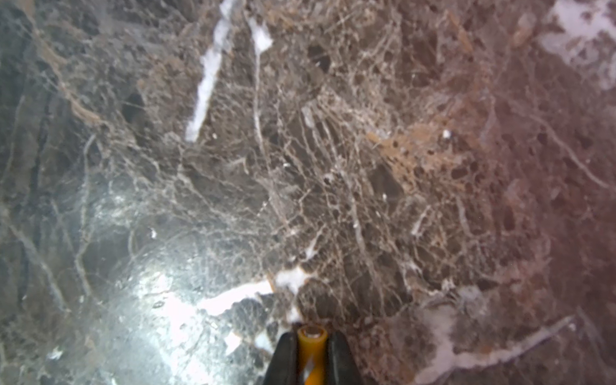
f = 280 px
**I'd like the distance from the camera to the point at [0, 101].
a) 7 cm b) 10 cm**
b

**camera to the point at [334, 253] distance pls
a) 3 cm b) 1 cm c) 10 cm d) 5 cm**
c

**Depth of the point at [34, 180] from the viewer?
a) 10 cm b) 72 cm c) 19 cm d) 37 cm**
a

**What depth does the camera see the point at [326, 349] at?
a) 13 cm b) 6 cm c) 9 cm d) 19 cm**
c

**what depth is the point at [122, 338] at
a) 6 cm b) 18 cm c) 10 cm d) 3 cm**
c

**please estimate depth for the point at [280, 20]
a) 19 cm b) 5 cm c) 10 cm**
c

